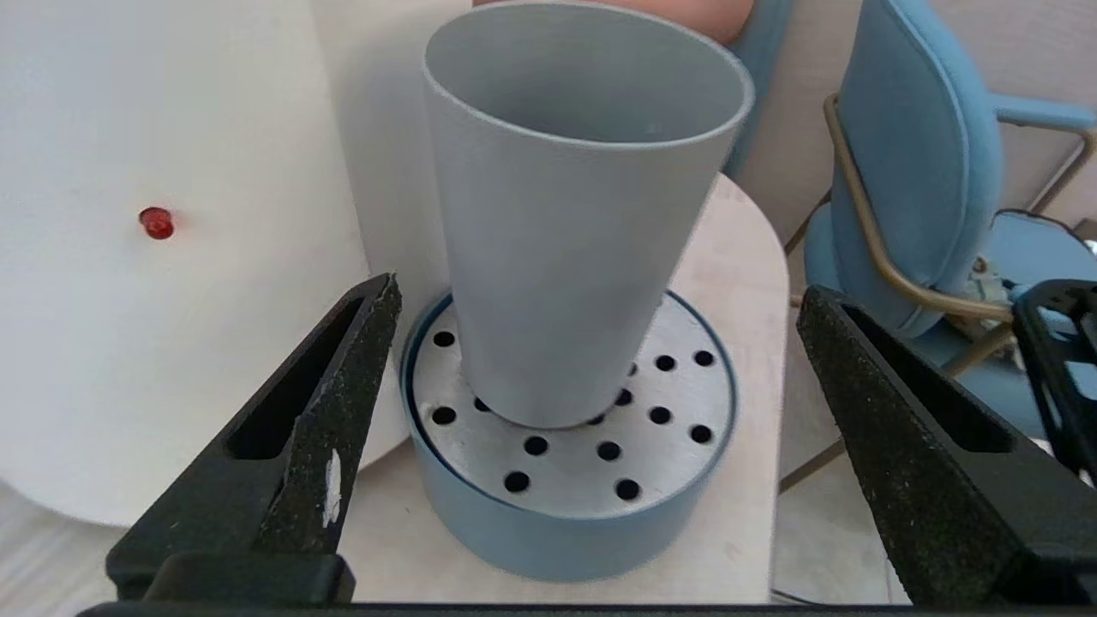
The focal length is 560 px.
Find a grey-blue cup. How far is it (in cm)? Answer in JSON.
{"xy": [588, 99], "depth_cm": 16.3}
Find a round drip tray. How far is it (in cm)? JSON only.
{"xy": [542, 494], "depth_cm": 17.0}
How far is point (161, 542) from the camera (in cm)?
6.5
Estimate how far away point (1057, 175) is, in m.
1.012
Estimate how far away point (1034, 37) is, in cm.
89.1
